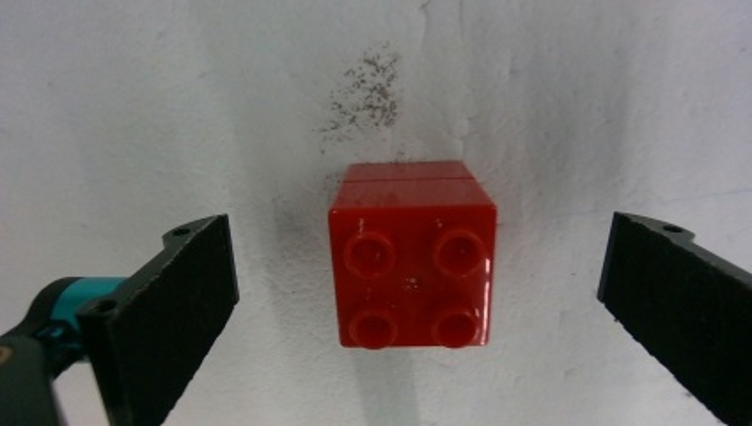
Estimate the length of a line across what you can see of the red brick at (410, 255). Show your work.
Actual size ≈ 3.0 cm
Edge pixels: (332, 255), (493, 255)
Apparent size = 493 - 332 = 161 px
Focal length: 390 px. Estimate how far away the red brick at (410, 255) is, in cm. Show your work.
Distance from the camera = focal length × actual size / apparent size = 390 × 3.0 / 161 = 7.3 cm
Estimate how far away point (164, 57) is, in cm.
10.1
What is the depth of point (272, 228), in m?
0.117
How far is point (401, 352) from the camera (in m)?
0.132
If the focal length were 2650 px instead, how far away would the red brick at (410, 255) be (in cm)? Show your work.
Distance from the camera = focal length × actual size / apparent size = 2650 × 3.0 / 161 = 49.4 cm
